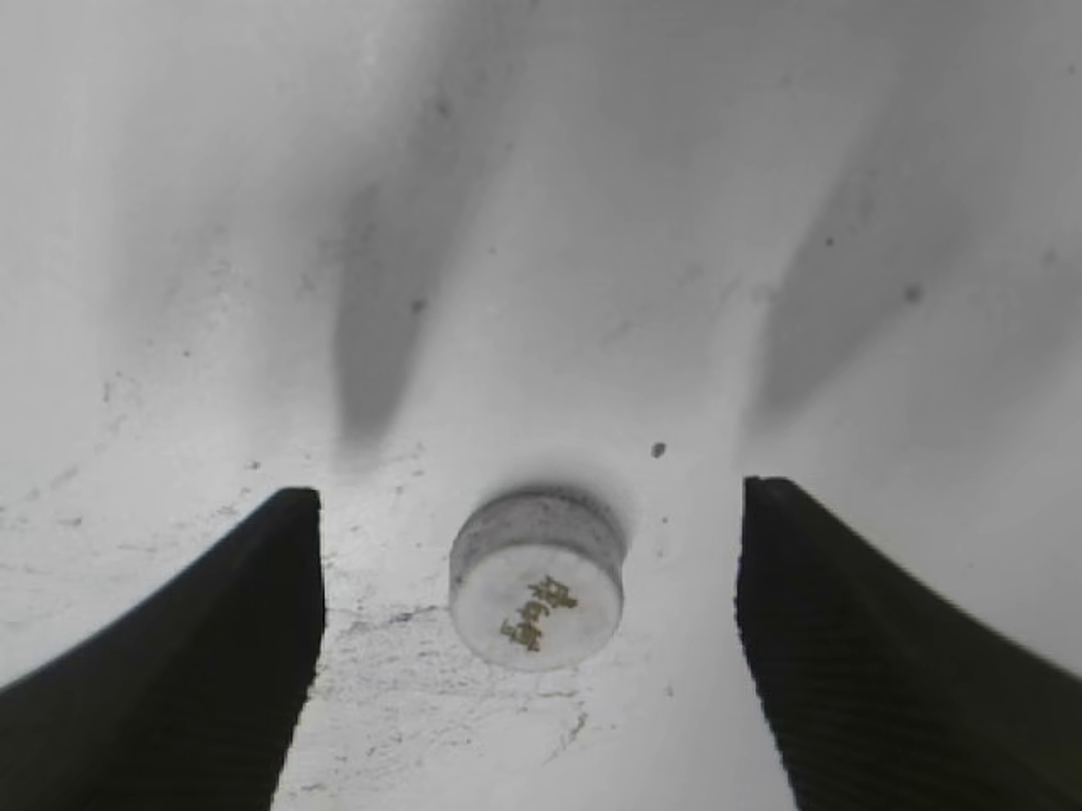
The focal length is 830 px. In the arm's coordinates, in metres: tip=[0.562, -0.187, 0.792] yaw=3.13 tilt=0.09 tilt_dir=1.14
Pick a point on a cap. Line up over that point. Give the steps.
Cap: at (538, 580)
Spot straight below the gripper: (538, 489)
Offset right in the image: about 0.000 m
Offset up in the image: about -0.011 m
Image right, in the arm's axes = (cos(yaw), sin(yaw)) = (cos(3.13), sin(3.13)) = (-1.000, 0.012)
Image up, in the arm's axes = (-sin(yaw), cos(yaw)) = (-0.012, -1.000)
Move = offset right * image right + offset up * image up = 0.000 * (-1.000, 0.012) + (-0.011) * (-0.012, -1.000) = (0.000, 0.011) m
New position = tip + move = (0.562, -0.187) + (0.000, 0.011) = (0.562, -0.176) m
Length of the move = sqrt(0.000^2 + 0.011^2) = 0.011 m
Lined up to begin with (within 0.02 m)? 0.011 < 0.02, so yes
